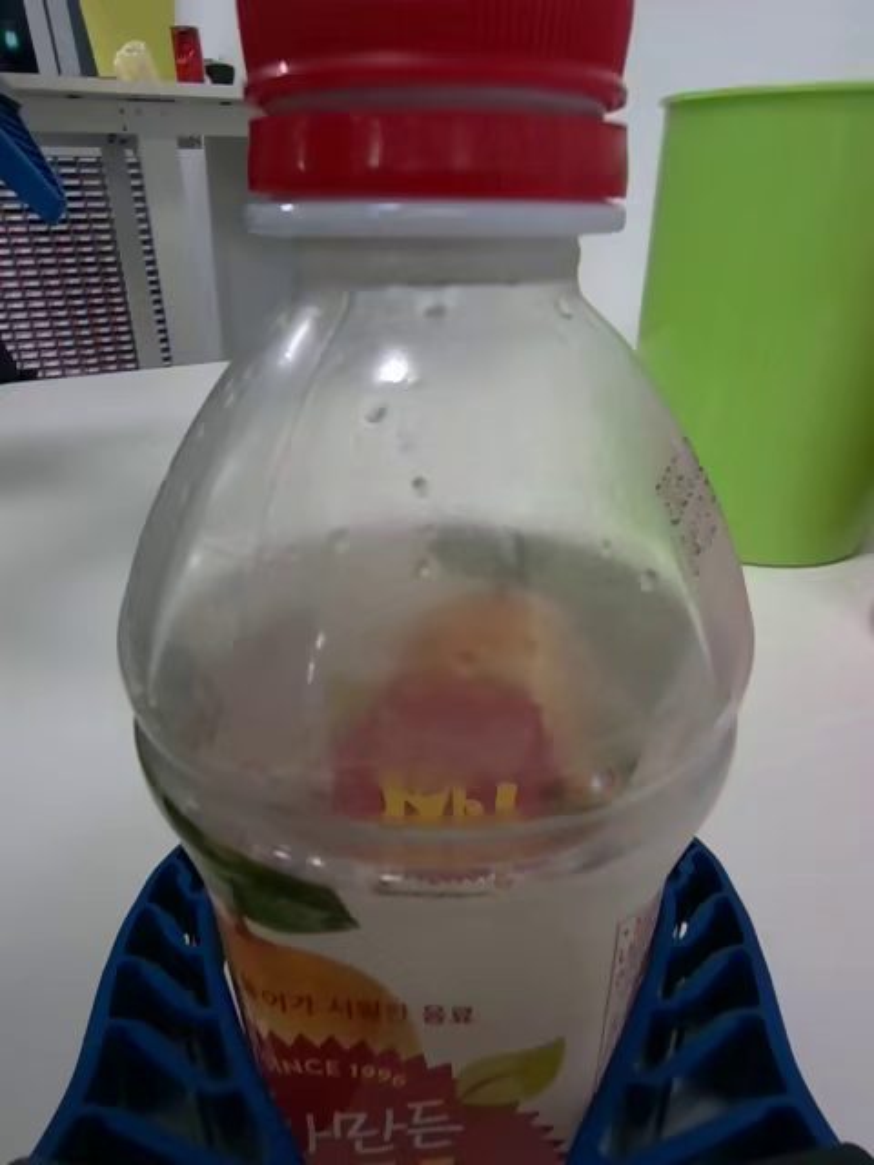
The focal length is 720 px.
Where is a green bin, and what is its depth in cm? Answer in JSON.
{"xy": [760, 293], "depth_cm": 33.6}
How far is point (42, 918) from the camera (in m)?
0.207
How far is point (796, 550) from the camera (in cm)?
38.9
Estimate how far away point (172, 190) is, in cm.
135.4
